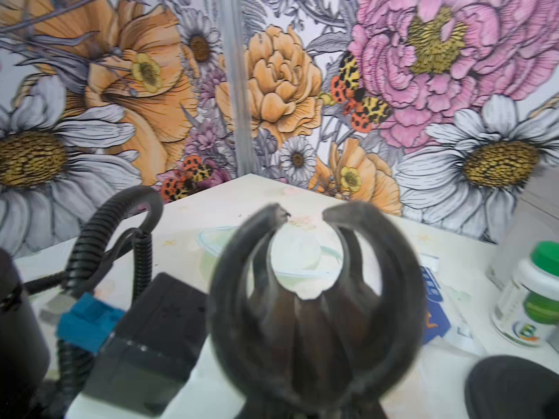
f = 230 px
<question>The bottle at [539, 294], left or right of the fingertips, and how much (cm)? A rough figure will do. Just the number. Positive means right.</question>
<answer>22</answer>
<question>distance from camera to the bottle at [539, 294] (cm)? A rough figure will do. Just the number.</question>
<answer>23</answer>
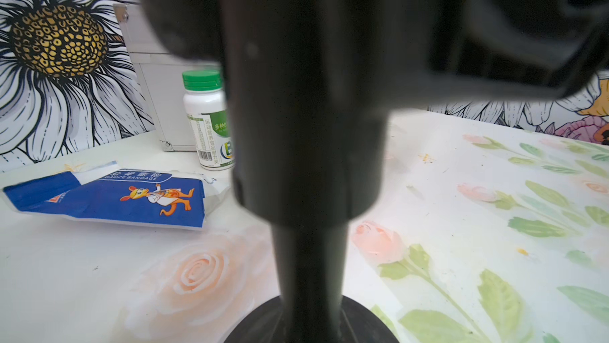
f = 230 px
<question>The green-capped bottle at [205, 118], left or right of the fingertips, and how much (cm)? A rough figure will do. Just the number. Positive means right.</question>
<answer>-13</answer>
<question>distance from camera to the green-capped bottle at [205, 118] (cm)? A rough figure will do. Just the number.</question>
<answer>26</answer>
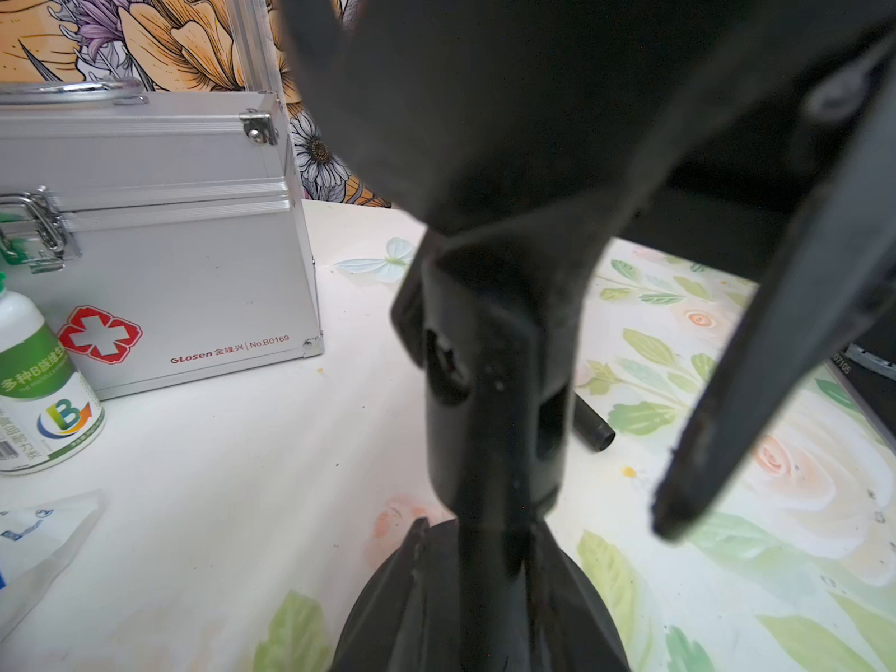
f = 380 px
<question>The short black tube at [593, 428], left or right of the fingertips, and how much (cm)? A rough figure will do. Just the number. Positive means right.</question>
<answer>7</answer>
<question>distance from camera to the short black tube at [593, 428] (cm)? A rough figure will do. Just the number.</question>
<answer>24</answer>
